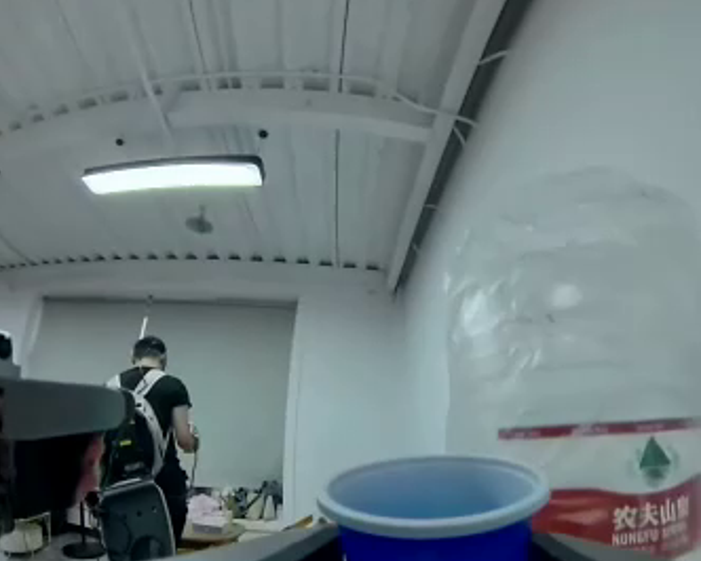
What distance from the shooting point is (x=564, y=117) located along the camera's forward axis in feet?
2.496

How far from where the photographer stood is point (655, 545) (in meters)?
0.090

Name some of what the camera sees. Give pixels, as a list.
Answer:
- water bottle (590,370)
- person (148,429)

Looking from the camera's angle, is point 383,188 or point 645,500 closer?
point 645,500

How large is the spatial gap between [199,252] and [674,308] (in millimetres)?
3629

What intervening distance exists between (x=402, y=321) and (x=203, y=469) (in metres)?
2.413

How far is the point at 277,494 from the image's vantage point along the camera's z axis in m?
2.518

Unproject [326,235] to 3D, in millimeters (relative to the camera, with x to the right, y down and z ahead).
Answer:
(-213, -395, 2933)

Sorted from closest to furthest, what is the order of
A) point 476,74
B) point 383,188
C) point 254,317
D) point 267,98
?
point 476,74, point 267,98, point 383,188, point 254,317

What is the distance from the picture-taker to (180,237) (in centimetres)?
308.9

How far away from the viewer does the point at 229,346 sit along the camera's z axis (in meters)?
3.268

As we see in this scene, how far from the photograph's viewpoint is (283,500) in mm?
2386

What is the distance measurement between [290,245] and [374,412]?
172.5 cm

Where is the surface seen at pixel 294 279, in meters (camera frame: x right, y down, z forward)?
(-0.561, -0.017, 3.360)

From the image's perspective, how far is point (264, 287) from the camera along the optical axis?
10.888ft

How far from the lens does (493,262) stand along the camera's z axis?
0.257 metres

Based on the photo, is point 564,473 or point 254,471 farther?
point 254,471

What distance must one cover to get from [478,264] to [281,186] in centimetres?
235.3
